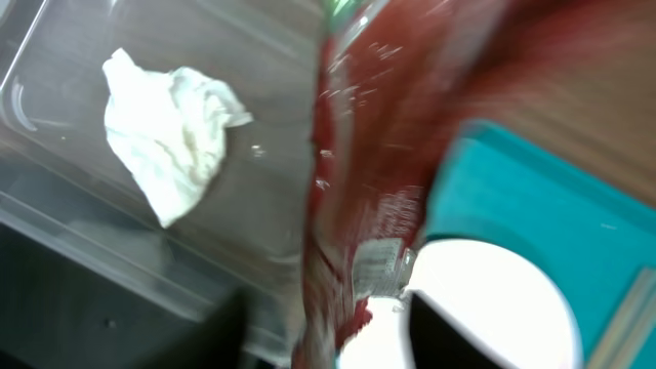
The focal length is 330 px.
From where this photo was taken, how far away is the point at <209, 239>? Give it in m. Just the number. 0.28
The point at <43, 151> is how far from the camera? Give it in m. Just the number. 0.26
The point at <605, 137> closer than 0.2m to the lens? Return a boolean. false
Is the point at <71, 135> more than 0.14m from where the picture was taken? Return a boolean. true
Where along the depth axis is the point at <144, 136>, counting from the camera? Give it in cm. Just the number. 24
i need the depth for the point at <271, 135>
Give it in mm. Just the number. 277
